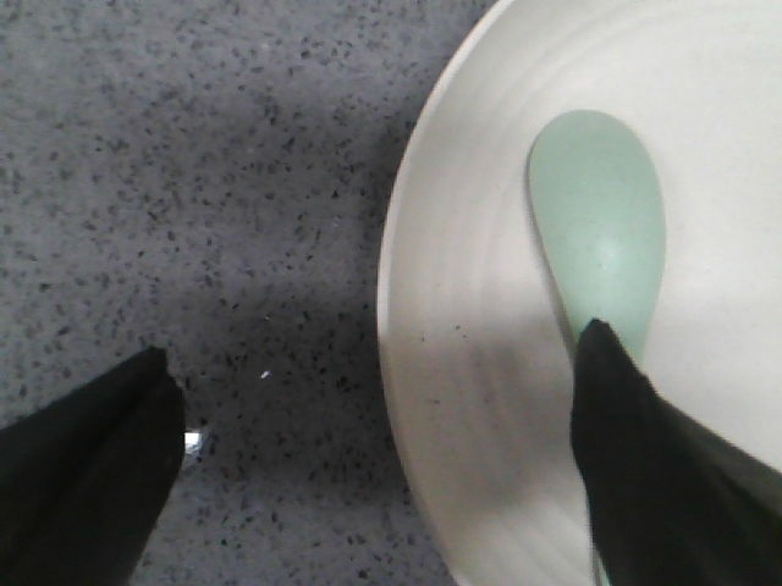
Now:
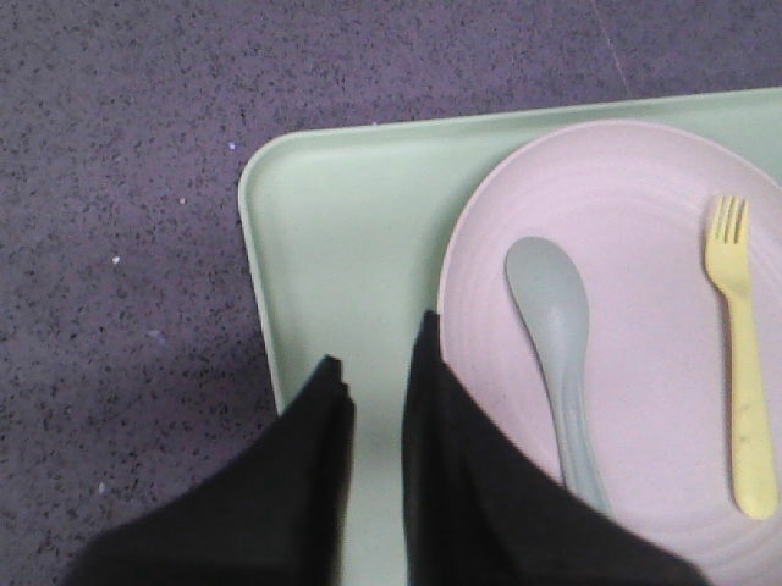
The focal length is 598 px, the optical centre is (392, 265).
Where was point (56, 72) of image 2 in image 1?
out of view
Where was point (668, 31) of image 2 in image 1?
out of view
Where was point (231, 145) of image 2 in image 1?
out of view
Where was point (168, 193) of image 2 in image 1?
out of view
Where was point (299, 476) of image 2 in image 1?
on the gripper
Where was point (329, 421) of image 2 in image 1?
on the gripper
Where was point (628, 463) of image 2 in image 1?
out of view
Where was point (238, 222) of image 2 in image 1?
out of view
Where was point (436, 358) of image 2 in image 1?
on the gripper
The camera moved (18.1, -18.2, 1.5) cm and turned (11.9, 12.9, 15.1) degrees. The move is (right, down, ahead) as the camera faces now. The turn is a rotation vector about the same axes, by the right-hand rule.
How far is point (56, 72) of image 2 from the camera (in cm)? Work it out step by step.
Match in image 1: out of view, so can't triangulate
Estimated depth ≈ 27.2 cm
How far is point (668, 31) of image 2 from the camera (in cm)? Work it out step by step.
Match in image 1: out of view, so can't triangulate
Estimated depth ≈ 37.3 cm
